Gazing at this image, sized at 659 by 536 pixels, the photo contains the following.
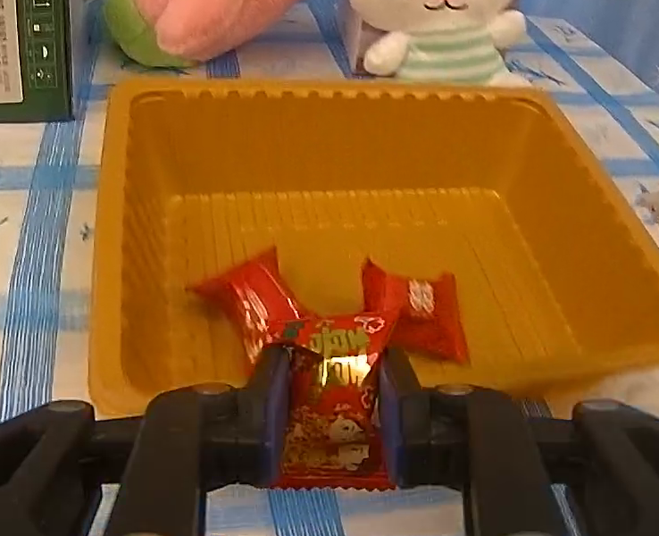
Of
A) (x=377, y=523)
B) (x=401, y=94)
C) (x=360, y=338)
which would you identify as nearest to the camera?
(x=360, y=338)

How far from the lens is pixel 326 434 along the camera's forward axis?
0.141m

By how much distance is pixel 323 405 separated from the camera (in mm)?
142

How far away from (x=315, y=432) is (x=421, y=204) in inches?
11.49

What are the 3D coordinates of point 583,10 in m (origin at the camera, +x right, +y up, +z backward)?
(0.321, 0.318, -0.749)

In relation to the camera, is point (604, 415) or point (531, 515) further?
point (604, 415)

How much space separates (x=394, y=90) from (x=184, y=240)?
15.1 cm

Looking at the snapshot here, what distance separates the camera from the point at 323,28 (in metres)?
0.614

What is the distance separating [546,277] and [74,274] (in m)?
0.270

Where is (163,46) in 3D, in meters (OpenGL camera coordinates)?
(-0.117, 0.153, -0.438)

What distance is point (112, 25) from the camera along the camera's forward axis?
486 millimetres

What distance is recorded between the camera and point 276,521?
10.32 inches

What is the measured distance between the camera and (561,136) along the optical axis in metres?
0.383

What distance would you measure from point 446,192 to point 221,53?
22.2 cm

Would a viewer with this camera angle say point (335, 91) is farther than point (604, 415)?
Yes

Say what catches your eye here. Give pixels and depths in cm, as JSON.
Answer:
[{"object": "orange tray", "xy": [588, 205], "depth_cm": 36.0}, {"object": "small red snack packet", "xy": [333, 420], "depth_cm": 14.1}]

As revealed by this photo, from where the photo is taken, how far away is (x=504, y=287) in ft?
1.237

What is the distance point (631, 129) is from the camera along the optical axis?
545mm
